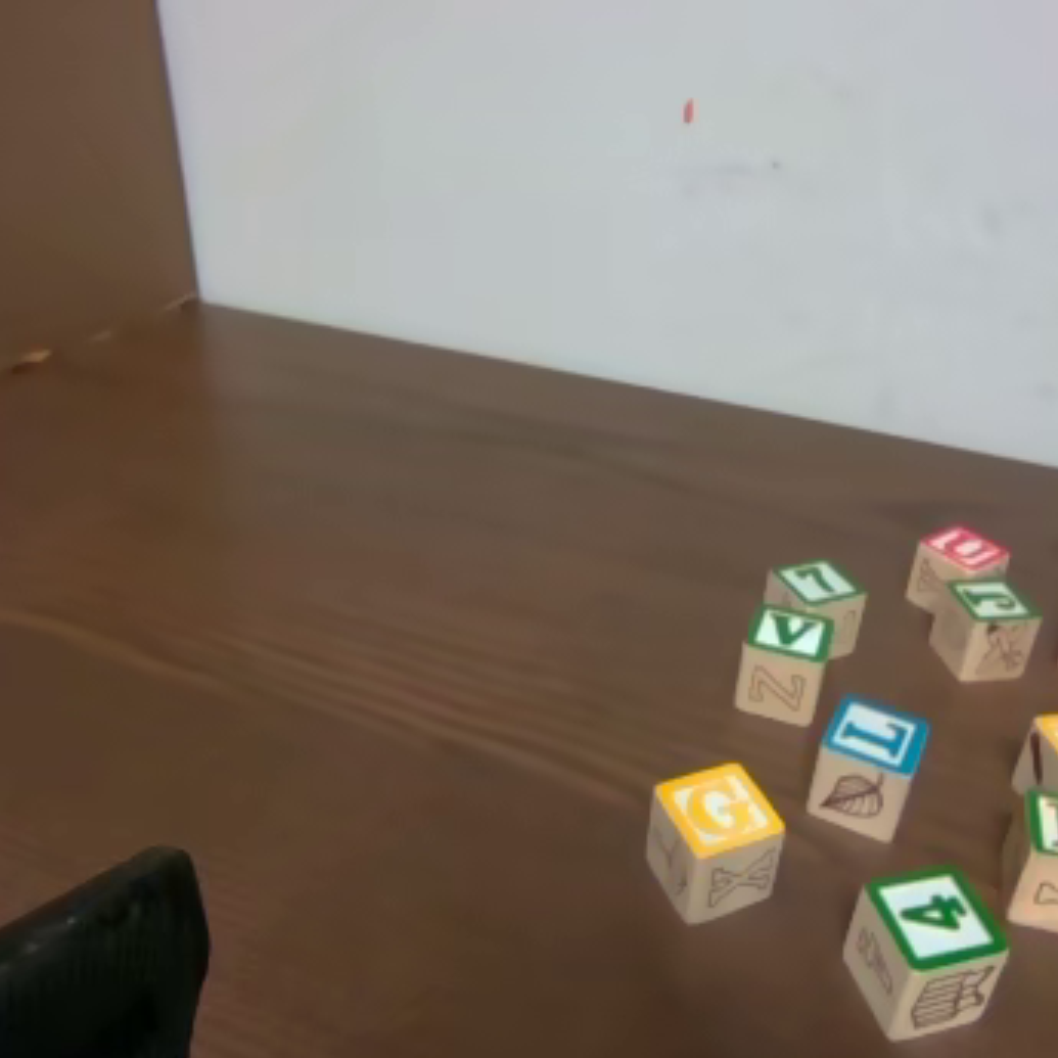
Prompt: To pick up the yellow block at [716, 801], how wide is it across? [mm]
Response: 28

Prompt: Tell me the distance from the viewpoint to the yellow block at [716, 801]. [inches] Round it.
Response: 12

